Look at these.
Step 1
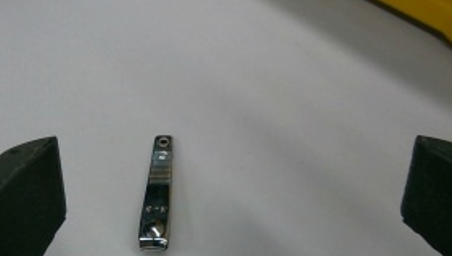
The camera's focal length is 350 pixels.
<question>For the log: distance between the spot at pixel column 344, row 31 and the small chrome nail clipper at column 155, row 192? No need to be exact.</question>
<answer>0.16 meters.</answer>
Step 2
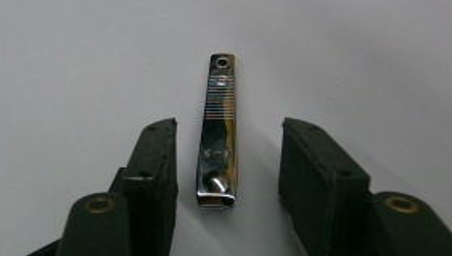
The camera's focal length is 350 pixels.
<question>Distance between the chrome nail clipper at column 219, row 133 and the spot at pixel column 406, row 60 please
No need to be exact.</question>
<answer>0.07 meters.</answer>
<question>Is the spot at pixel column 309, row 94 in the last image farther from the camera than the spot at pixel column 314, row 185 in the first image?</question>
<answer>No.</answer>
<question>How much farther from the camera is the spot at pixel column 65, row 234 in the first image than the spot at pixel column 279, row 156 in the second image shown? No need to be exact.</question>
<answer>0.03 meters.</answer>
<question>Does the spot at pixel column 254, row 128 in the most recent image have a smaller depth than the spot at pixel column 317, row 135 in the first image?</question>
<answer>Yes.</answer>
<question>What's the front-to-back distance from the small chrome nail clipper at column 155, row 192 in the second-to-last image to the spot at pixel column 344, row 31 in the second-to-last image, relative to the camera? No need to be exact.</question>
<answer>0.07 meters.</answer>
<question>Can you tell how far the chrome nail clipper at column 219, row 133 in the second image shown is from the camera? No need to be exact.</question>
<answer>0.11 meters.</answer>
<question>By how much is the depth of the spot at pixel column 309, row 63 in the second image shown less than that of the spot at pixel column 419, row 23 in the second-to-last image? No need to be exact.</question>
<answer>0.10 meters.</answer>
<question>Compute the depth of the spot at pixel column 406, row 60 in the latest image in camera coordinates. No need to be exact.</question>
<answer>0.13 meters.</answer>
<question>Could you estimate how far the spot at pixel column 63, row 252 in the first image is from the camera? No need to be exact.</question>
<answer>0.14 meters.</answer>
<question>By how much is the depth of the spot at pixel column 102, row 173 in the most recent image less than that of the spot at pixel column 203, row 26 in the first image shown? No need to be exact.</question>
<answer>0.11 meters.</answer>
